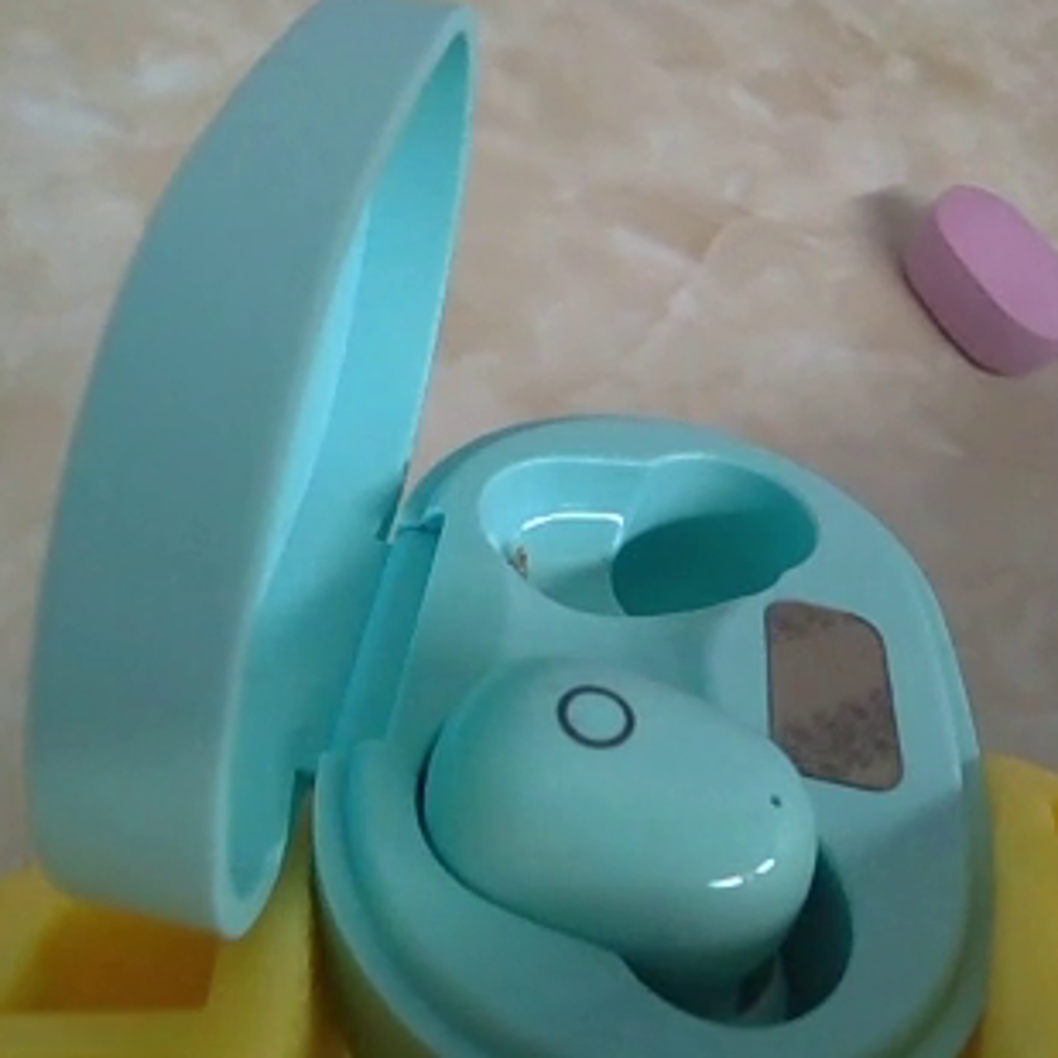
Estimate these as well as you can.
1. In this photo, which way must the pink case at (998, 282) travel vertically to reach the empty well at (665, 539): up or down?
down
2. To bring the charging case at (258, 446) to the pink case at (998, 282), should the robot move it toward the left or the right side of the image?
right
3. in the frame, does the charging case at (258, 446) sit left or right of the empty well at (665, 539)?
left
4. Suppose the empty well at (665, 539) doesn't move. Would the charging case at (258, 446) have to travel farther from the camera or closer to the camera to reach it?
farther
